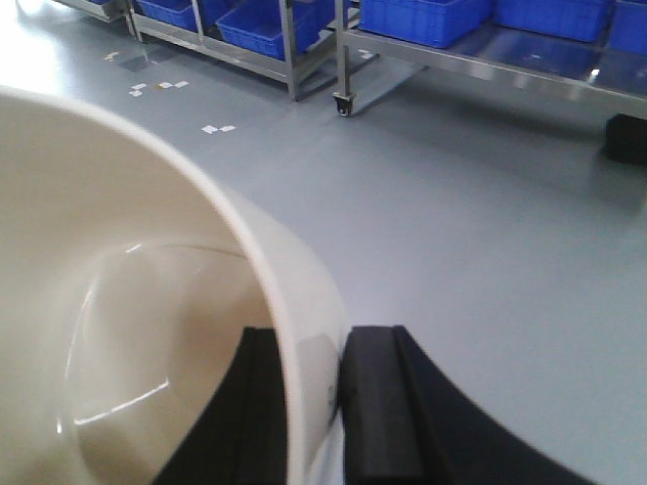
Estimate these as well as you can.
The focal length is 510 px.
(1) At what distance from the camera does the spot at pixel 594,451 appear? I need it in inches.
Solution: 42.5in
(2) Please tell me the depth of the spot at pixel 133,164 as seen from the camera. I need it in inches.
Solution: 5.8in
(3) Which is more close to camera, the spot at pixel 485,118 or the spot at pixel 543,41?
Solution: The spot at pixel 543,41
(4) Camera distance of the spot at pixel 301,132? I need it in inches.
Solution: 81.9in
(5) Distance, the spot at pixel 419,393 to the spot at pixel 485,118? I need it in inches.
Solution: 86.2in
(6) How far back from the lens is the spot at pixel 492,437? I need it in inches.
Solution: 3.1in
